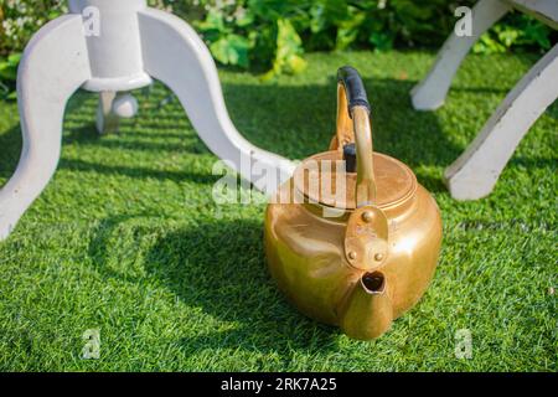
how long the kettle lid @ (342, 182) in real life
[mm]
The longest side of the kettle lid @ (342, 182) is approximately 135 mm.
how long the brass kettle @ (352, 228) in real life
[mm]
The longest side of the brass kettle @ (352, 228) is approximately 297 mm.
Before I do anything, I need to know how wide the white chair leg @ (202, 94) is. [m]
From the image, the width of the white chair leg @ (202, 94) is estimated at 0.06 m.
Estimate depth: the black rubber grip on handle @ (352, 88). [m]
The black rubber grip on handle @ (352, 88) is at a depth of 0.92 m.
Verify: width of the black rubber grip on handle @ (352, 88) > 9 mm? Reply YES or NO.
YES.
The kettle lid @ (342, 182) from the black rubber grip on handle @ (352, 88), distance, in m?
The kettle lid @ (342, 182) and the black rubber grip on handle @ (352, 88) sit about 0.10 m from each other.
